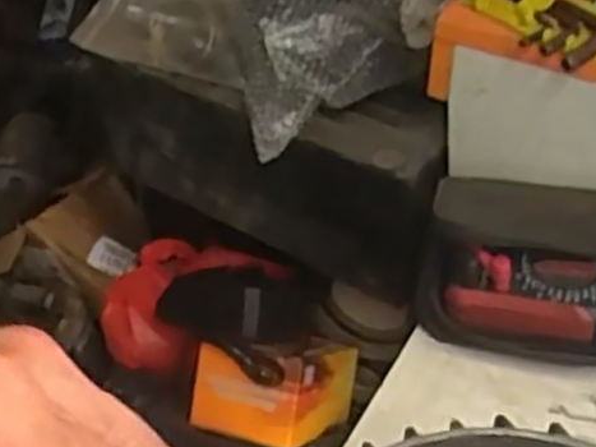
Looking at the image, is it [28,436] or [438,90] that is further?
[438,90]

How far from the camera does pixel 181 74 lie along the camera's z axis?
824 millimetres

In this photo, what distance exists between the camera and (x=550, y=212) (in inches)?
23.95

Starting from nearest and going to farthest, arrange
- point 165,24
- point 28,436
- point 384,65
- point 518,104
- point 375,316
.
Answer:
point 28,436
point 518,104
point 384,65
point 165,24
point 375,316

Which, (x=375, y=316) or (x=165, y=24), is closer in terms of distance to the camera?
(x=165, y=24)

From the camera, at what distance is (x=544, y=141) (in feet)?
2.228

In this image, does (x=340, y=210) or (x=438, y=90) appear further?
(x=340, y=210)

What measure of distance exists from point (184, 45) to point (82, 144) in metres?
0.821

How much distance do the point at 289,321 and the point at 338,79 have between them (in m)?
0.292

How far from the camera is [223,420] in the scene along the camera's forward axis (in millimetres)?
856

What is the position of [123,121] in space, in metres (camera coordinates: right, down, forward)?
(-0.170, -0.099, 0.931)

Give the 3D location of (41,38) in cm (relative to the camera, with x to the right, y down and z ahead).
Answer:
(-58.4, -42.0, 218.1)

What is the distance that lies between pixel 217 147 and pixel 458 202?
29.2cm

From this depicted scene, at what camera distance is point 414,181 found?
739mm

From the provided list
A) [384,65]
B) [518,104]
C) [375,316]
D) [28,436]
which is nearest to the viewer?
[28,436]

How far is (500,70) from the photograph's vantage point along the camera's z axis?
659 millimetres

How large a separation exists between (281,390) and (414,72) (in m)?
0.294

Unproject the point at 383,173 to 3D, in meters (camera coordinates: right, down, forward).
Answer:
(0.067, -0.039, 0.741)

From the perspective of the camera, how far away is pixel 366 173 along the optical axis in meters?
0.749

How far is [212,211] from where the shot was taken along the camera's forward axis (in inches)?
35.10

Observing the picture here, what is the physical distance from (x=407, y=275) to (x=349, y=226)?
2.47 inches

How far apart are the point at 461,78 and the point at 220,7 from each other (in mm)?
255

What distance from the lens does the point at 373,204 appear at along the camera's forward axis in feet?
2.503
